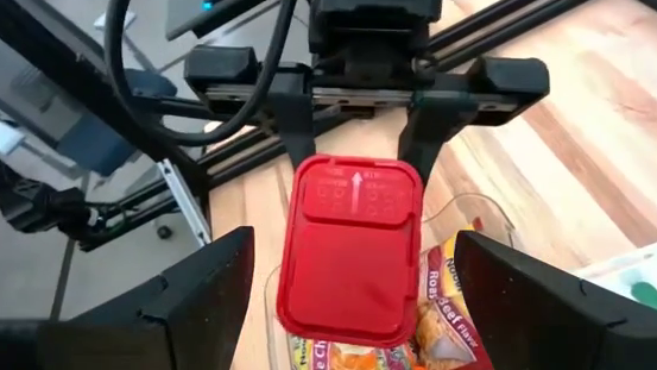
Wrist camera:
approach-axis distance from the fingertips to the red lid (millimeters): 20
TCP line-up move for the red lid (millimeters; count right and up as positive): (0, -14)
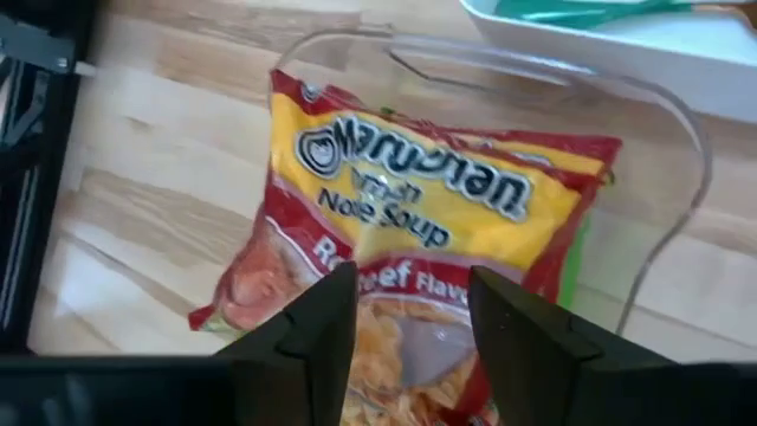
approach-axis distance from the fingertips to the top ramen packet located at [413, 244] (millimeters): 20
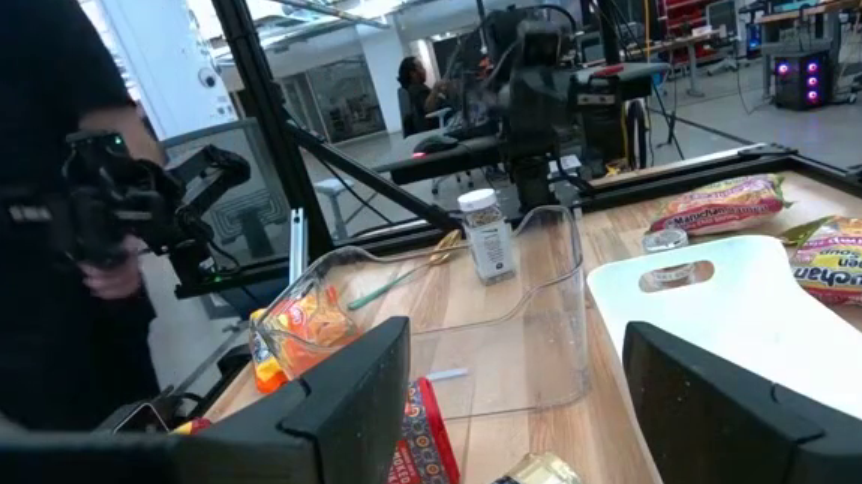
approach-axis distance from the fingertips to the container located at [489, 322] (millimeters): 353
